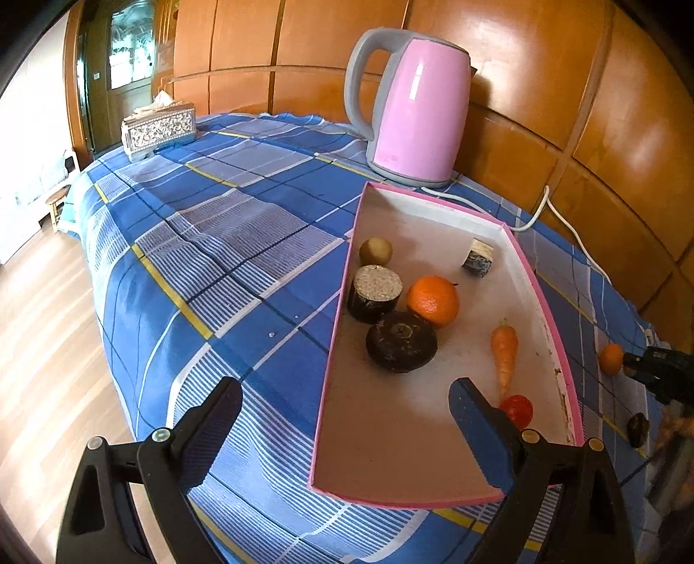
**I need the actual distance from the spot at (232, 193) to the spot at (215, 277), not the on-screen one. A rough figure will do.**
0.16 m

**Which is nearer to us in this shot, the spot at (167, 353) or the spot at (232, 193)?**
the spot at (167, 353)

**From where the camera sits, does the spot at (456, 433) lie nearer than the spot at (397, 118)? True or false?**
true

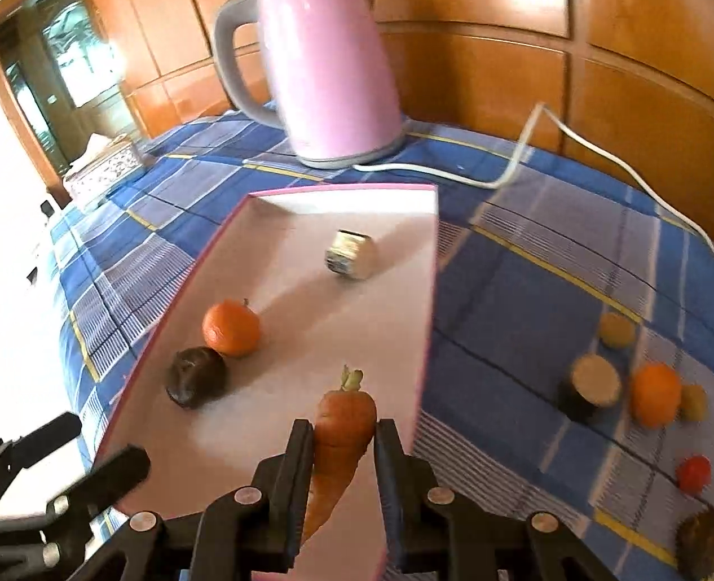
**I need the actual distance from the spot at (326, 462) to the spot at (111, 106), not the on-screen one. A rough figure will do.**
4.74 m

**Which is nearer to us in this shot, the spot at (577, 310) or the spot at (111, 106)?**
the spot at (577, 310)

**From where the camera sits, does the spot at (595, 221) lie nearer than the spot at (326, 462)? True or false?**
false

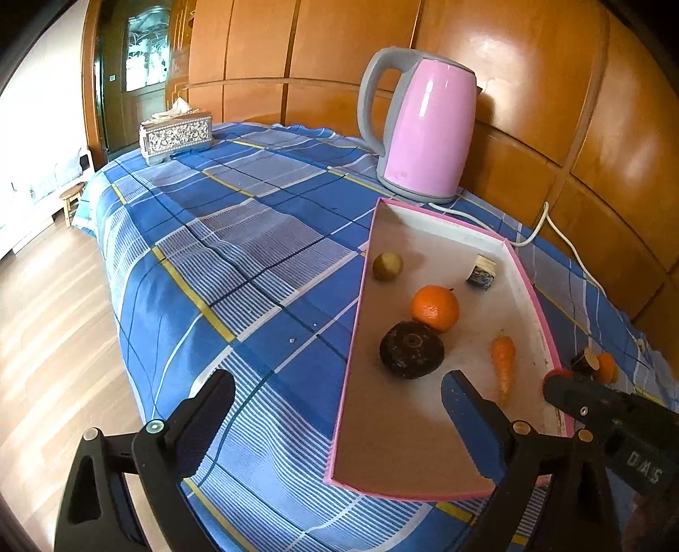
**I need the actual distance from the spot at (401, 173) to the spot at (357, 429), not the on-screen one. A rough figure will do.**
0.36 m

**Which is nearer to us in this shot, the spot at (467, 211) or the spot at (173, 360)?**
the spot at (173, 360)

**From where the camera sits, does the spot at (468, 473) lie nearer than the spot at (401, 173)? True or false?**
true

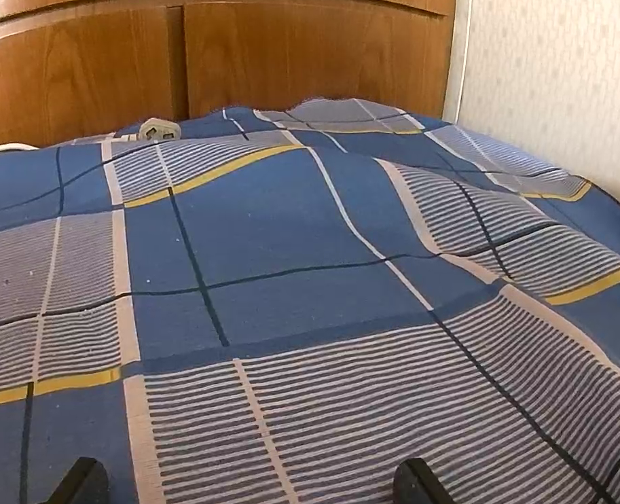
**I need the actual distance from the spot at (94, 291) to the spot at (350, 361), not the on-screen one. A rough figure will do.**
0.12 m

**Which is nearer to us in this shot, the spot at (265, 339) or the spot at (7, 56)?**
the spot at (265, 339)

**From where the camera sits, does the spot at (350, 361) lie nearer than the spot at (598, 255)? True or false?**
true

